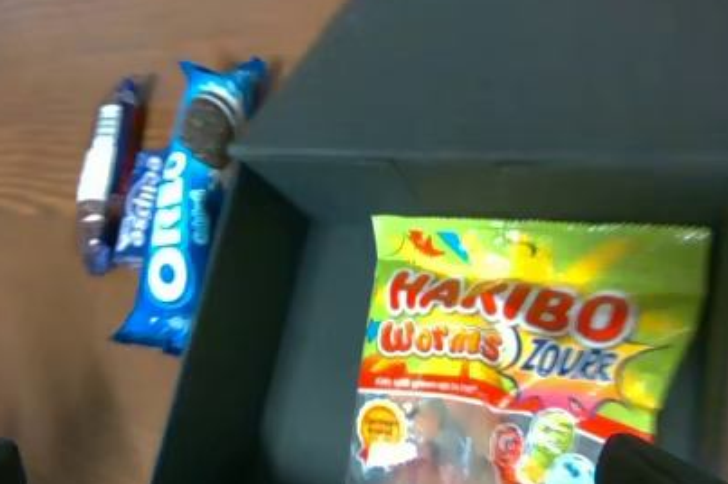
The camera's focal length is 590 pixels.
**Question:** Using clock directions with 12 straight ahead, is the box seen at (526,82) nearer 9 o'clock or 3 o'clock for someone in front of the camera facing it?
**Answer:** 9 o'clock

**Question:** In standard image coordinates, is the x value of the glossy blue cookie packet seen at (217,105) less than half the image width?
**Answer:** yes

